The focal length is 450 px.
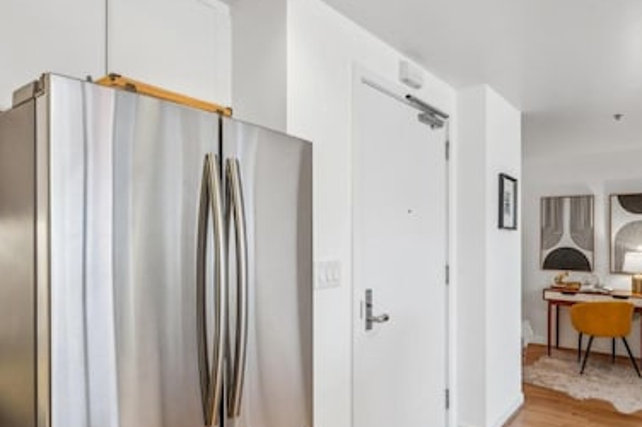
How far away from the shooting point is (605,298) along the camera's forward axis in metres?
4.22

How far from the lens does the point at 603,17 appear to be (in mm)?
1923

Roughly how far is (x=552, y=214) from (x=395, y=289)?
3670mm

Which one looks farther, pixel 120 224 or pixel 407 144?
pixel 407 144

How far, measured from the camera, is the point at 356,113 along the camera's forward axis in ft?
6.89

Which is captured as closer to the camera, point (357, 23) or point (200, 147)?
point (200, 147)

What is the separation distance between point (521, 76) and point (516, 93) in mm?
353

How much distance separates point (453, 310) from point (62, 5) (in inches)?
97.4

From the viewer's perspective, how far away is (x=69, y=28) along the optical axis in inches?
62.0

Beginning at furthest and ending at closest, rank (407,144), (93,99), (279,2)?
(407,144) > (279,2) > (93,99)

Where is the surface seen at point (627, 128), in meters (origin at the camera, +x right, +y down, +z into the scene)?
(2.84, -0.79, 3.77)

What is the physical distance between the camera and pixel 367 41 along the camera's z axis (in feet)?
7.29

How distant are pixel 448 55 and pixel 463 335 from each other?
5.80ft

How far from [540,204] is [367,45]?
3.93 m

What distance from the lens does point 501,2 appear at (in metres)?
1.89

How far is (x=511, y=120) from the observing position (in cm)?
327

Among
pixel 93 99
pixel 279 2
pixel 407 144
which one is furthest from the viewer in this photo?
pixel 407 144

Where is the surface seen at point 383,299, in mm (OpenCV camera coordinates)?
(335, 445, 2238)

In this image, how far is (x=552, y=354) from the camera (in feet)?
15.2

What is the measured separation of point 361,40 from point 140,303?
5.28 feet

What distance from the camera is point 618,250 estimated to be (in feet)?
14.7

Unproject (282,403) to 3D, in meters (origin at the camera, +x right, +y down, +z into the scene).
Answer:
(-0.11, 0.59, 1.37)

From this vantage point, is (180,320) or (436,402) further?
(436,402)
